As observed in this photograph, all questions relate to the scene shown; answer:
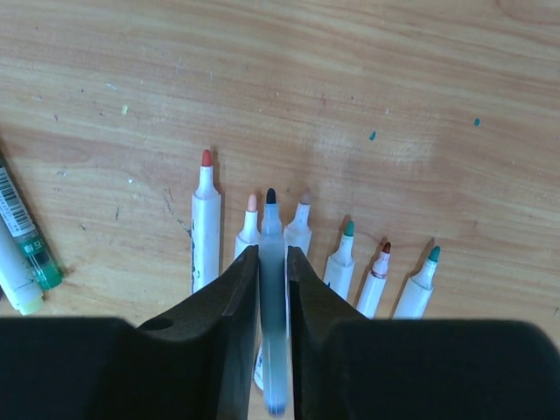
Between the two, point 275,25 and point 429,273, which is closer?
point 275,25

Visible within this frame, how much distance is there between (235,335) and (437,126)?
12.8 centimetres

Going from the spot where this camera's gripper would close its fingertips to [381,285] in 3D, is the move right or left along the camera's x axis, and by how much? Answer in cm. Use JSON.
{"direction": "right", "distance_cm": 5.0}

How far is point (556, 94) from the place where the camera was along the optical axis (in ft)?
0.515

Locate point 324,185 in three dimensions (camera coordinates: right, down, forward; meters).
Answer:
(0.020, -0.011, 0.170)

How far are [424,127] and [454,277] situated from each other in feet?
0.253

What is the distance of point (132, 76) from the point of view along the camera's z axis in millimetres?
156

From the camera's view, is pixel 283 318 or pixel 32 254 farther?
pixel 32 254

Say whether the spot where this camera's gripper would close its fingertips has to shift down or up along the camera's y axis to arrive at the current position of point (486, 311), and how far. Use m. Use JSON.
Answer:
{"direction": "down", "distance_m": 0.034}

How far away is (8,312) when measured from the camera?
191mm

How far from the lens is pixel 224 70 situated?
0.509ft

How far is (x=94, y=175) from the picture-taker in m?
0.169

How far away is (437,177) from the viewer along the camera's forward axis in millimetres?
169

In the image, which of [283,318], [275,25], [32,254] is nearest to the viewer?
[283,318]

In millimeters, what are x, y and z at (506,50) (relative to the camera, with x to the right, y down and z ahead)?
(94, -66, 152)

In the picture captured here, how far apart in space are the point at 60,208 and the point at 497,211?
0.666 feet

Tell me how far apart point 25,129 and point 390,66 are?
158 mm

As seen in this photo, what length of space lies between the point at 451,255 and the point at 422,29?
0.341ft

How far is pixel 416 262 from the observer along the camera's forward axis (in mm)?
182

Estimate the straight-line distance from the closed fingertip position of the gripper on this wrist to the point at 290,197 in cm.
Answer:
3.4

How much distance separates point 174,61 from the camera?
15.4cm

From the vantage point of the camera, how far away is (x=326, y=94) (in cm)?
15.8

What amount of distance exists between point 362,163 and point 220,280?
0.090 meters

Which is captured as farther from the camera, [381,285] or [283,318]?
[381,285]

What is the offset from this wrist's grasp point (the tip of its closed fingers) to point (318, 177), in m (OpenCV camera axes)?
(0.020, -0.033, 0.020)

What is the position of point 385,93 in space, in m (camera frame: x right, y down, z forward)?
(0.045, -0.049, 0.157)

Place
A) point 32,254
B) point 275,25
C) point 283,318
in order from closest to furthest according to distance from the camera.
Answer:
point 283,318 < point 275,25 < point 32,254
